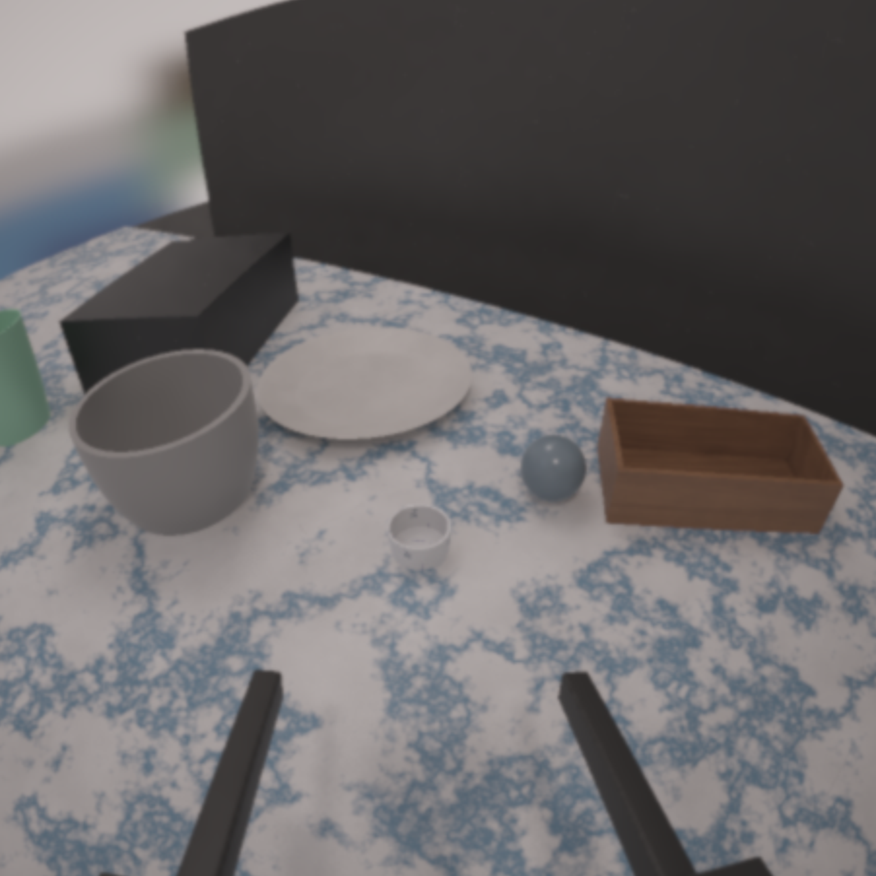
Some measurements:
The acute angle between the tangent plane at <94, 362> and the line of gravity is 0 deg.
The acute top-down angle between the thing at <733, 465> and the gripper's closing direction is 11 deg.
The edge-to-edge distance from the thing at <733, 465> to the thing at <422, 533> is 3.6 inches.
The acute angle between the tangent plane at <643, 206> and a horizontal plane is 90 deg.
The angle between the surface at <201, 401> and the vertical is 9 deg.
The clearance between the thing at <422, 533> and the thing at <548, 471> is 2.1 inches.
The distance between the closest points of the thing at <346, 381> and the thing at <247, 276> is 1.2 inches.
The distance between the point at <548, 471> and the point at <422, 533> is 3.1 inches.
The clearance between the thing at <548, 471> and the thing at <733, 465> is 0.5 inches.
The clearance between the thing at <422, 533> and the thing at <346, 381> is 2.9 inches.
